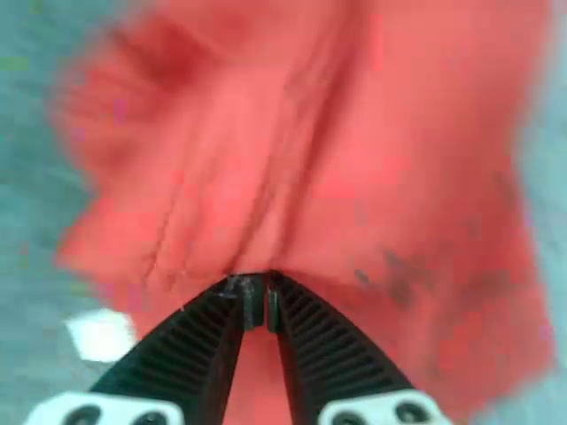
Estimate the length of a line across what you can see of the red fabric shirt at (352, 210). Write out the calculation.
True size ≈ 14.9 cm
Edge pixels: (86, 210), (521, 210)
Apparent size = 521 - 86 = 435 px
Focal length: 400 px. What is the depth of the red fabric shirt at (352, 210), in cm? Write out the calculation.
Distance from the camera = focal length · true size / apparent size = 400 · 14.9 / 435 = 13.7 cm
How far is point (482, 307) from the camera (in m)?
0.153
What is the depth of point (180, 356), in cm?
9.0
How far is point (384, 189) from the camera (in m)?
0.134
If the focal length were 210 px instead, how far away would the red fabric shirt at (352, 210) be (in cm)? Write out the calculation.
Distance from the camera = focal length · true size / apparent size = 210 · 14.9 / 435 = 7.2 cm
